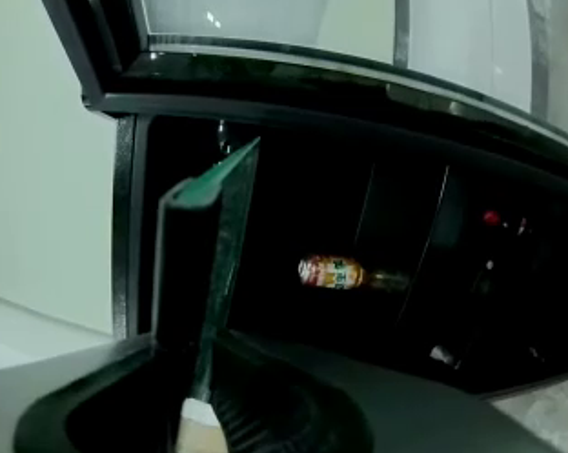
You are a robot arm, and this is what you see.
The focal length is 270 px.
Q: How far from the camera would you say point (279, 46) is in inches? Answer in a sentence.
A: Point (279, 46) lies at roughly 5.7 in from the camera.
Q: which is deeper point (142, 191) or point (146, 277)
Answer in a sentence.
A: Of point (142, 191) and point (146, 277), the one farther from the camera is point (146, 277).
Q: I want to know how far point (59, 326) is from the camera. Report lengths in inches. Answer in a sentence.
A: From where the picture was taken, point (59, 326) is about 31.5 in away.
